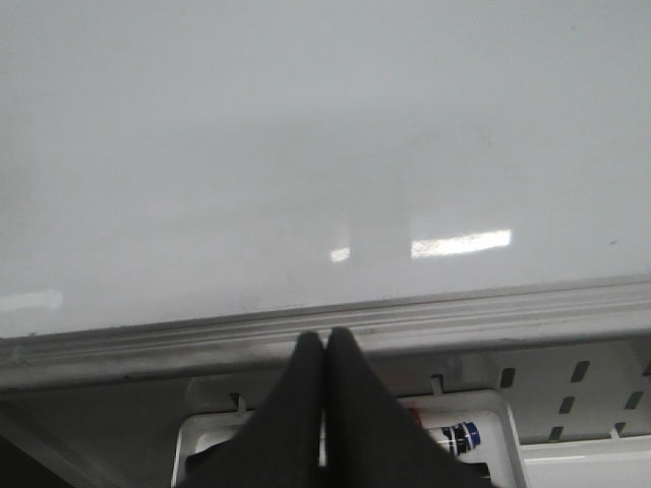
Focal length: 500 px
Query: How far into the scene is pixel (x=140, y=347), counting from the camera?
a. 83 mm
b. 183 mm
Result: b
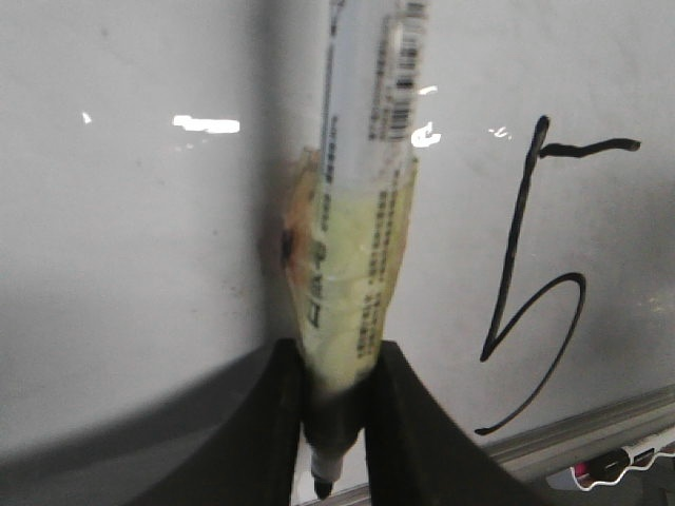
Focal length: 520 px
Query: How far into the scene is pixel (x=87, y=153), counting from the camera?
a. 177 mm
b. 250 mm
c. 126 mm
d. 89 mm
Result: d
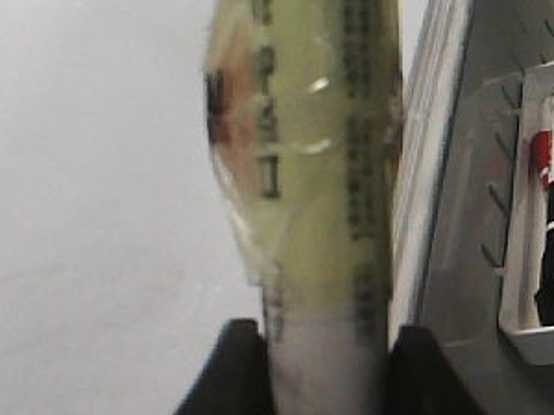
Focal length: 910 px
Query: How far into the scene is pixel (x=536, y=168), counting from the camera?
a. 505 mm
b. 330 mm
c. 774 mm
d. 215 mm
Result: a
